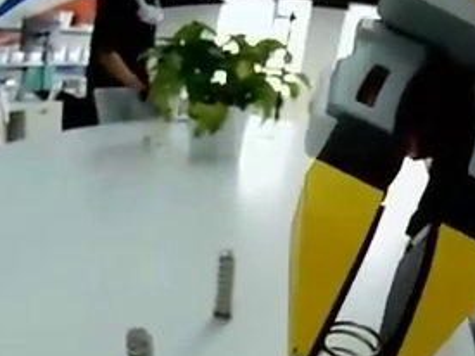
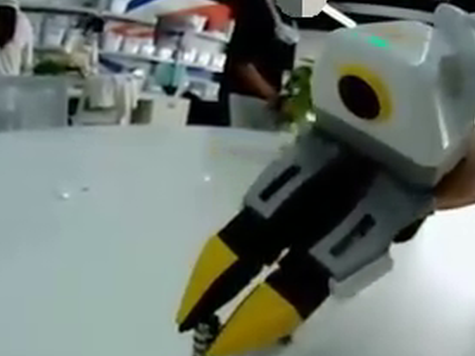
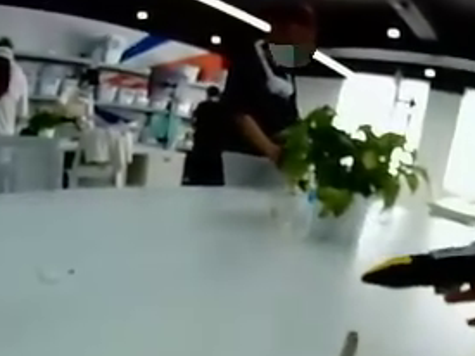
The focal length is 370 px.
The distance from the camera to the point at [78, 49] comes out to four hundred seventy-eight centimetres.
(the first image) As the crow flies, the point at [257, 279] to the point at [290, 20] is two hundred fifty-two centimetres.
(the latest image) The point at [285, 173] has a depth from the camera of ninety-seven centimetres.
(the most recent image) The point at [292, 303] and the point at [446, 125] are five hundred ten centimetres apart.
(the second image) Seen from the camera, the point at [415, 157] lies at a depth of fifteen centimetres.
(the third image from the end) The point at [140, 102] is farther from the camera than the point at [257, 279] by one hundred ten centimetres.
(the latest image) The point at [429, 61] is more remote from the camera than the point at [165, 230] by three hundred eighty-four centimetres.
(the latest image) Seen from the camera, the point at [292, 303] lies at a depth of forty-seven centimetres.
